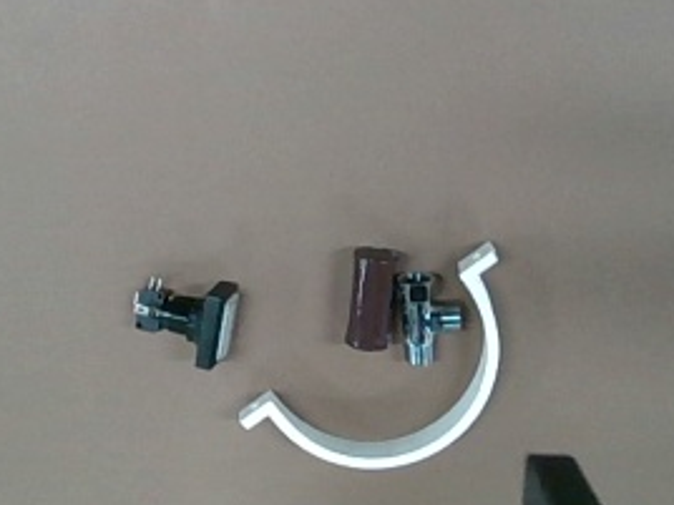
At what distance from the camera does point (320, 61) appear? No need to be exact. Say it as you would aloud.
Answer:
sixty centimetres
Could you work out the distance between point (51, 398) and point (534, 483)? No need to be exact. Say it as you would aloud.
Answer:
fifty-seven centimetres
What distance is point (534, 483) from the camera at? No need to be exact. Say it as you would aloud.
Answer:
fifteen centimetres
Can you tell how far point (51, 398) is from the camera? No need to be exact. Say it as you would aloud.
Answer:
sixty-seven centimetres
